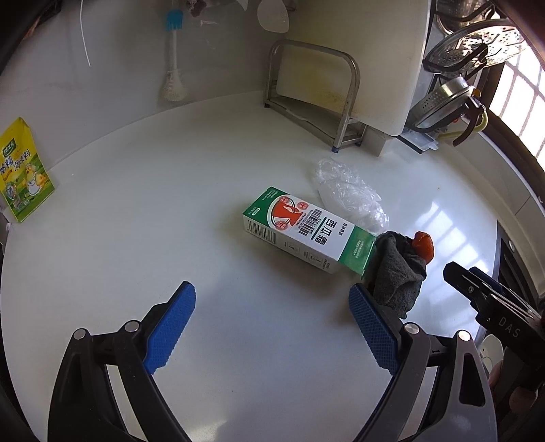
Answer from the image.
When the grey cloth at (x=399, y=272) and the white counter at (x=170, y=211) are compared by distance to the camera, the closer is the grey cloth.
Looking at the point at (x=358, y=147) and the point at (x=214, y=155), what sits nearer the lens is the point at (x=214, y=155).
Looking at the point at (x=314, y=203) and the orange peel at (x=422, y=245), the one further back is the point at (x=314, y=203).
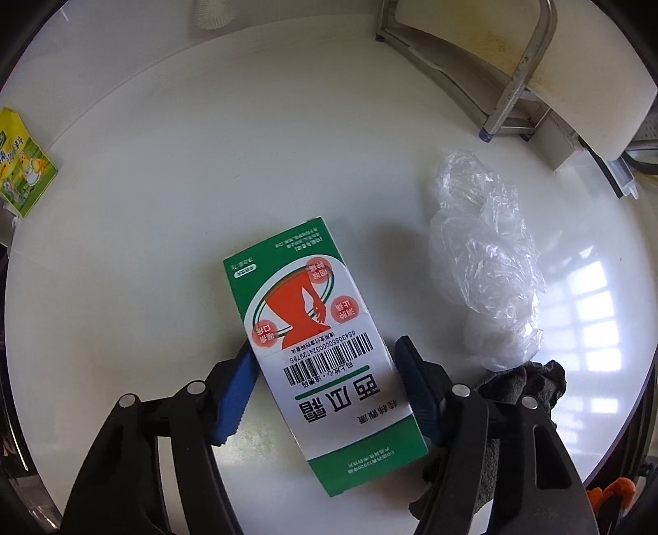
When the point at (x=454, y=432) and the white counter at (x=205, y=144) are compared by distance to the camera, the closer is the point at (x=454, y=432).
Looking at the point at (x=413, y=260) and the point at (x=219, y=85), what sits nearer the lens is the point at (x=413, y=260).
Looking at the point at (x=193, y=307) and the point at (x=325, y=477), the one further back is the point at (x=193, y=307).
